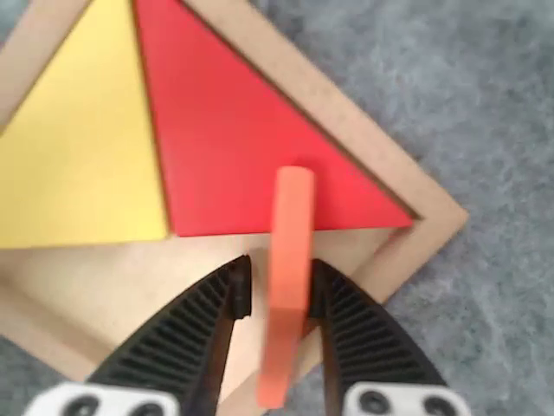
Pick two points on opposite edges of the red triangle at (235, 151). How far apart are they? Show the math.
Physical size ≈ 4.5 cm
Edges: (170, 220), (285, 99)
Apparent size = √((285 - 170)² + (220 - 99)²) = 167 px
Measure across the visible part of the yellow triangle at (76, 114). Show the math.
Physical size ≈ 5.4 cm
Edges: (71, 32), (84, 243)
Apparent size = √((84 - 71)² + (243 - 32)²) = 211 px
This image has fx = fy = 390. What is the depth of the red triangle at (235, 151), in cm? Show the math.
Distance = focal length × physical size / apparent size = 390 × 4.5 / 167 = 10.5 cm
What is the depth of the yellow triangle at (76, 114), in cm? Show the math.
Distance = focal length × physical size / apparent size = 390 × 5.4 / 211 = 10.0 cm
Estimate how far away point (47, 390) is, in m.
0.13
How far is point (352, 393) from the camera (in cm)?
7.5
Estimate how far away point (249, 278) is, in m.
0.11
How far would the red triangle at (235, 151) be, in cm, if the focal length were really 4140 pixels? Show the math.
Distance = focal length × physical size / apparent size = 4140 × 4.5 / 167 = 111.6 cm
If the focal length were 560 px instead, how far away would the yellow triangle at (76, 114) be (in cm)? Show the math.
Distance = focal length × physical size / apparent size = 560 × 5.4 / 211 = 14.3 cm
